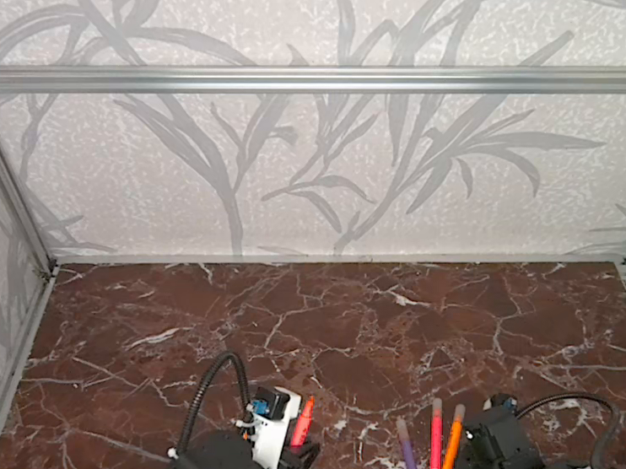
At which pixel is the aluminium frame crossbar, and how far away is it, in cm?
(260, 80), 97.5 cm
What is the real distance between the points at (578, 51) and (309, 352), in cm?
64.7
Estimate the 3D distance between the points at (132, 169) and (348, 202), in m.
0.398
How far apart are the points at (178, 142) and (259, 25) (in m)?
0.254
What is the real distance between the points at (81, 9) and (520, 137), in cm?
72.8
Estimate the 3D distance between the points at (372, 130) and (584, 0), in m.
0.362
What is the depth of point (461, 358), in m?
1.088
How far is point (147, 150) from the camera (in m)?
1.086
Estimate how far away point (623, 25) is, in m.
0.926
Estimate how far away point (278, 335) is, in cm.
112.6
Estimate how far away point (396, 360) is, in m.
1.088
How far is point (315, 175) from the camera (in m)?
1.134
